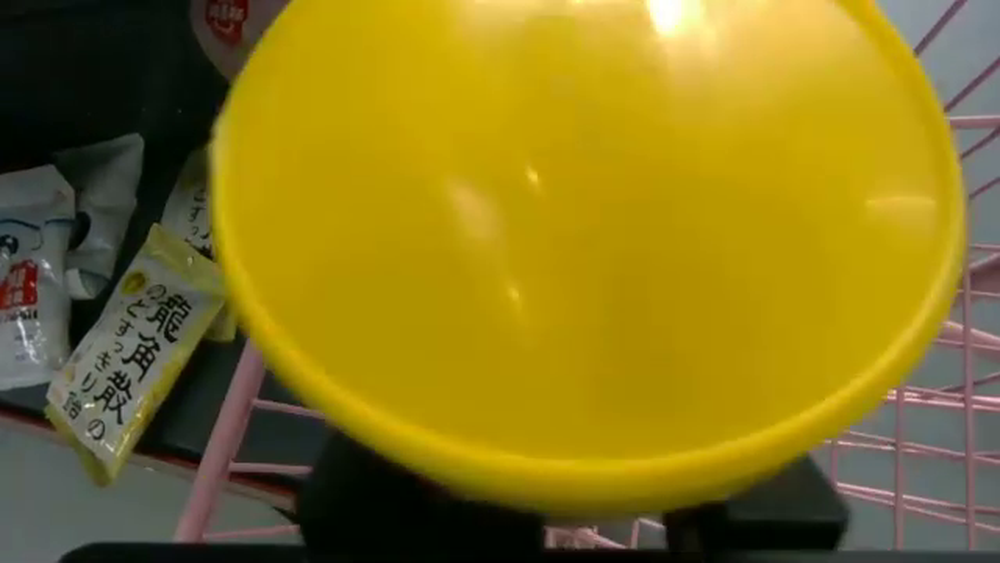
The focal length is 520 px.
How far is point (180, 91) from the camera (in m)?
0.45
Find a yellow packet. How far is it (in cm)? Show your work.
Location: (113, 383)
Edges: (73, 445), (196, 252)
Size in pixels = sqrt((196 - 73)^2 + (445 - 252)^2) = 229 px
True size: about 18.7 cm
Distance from the camera = focal length * true size / size in pixels = 520 * 18.7 / 229 = 42.5 cm
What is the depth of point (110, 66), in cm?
43.6
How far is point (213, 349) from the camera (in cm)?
43.8
